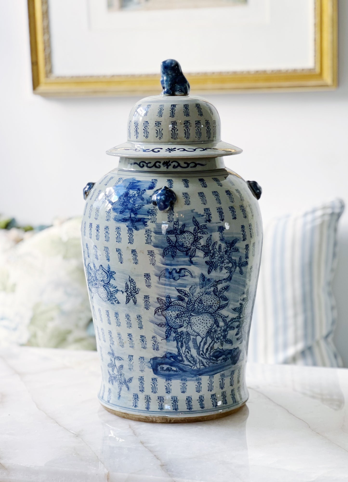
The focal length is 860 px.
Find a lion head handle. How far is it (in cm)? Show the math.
Pixel: (173, 79)
Endpoints: (166, 60), (180, 95)
Size in pixels = sqrt((180 - 166)^2 + (95 - 60)^2) = 38 px
Physical size: about 5.0 cm
Depth = focal length * physical size / size in pixels = 860 * 5.0 / 38 = 113.2 cm
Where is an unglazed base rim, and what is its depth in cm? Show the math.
Pixel: (174, 419)
Endpoints: (103, 407), (243, 406)
Size in pixels = sqrt((243 - 103)^2 + (407 - 406)^2) = 140 px
Physical size: about 18.8 cm
Depth = focal length * physical size / size in pixels = 860 * 18.8 / 140 = 115.5 cm
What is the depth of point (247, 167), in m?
1.91
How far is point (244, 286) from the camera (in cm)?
113.4
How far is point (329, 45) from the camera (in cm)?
178.1
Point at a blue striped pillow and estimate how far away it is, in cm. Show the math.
Pixel: (297, 290)
Endpoints: (286, 362), (310, 210)
Size in pixels = sqrt((310 - 286)^2 + (362 - 210)^2) = 154 px
Physical size: about 31.0 cm
Depth = focal length * physical size / size in pixels = 860 * 31.0 / 154 = 173.1 cm
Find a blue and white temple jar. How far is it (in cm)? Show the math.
Pixel: (171, 262)
Endpoints: (171, 60), (171, 421)
Size in pixels = 421 - 60 = 361 px
Physical size: about 46.8 cm
Depth = focal length * physical size / size in pixels = 860 * 46.8 / 361 = 111.5 cm
